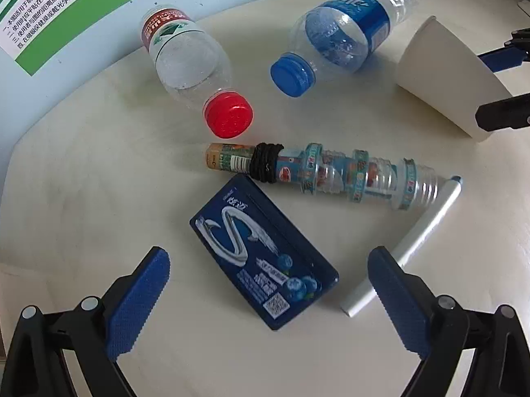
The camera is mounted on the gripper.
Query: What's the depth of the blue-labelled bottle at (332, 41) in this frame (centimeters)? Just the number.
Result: 16.1
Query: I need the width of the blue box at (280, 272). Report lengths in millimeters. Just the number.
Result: 52
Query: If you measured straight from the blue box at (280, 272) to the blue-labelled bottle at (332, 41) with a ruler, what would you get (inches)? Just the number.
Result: 6.5
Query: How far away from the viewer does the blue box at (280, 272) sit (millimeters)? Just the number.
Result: 141
